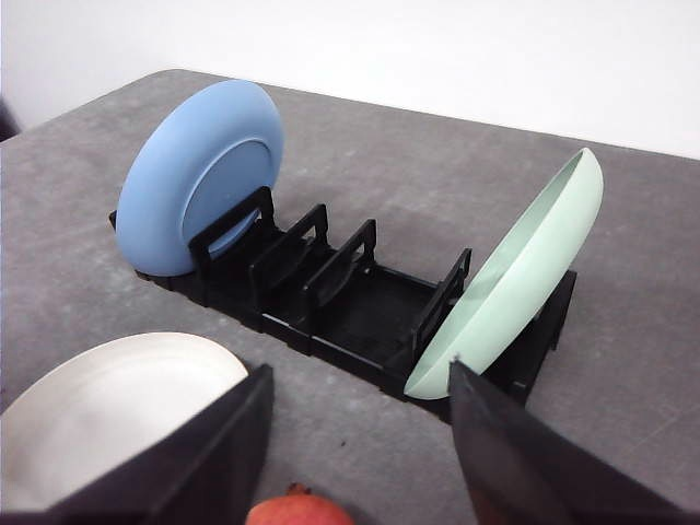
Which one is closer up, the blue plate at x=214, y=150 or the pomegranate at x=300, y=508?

Looks like the pomegranate.

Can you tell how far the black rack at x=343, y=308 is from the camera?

The black rack at x=343, y=308 sits about 45.9 centimeters away.

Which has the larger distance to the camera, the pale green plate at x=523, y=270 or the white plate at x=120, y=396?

Probably the white plate.

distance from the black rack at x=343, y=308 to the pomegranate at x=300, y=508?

Looks like 21.2 centimeters.

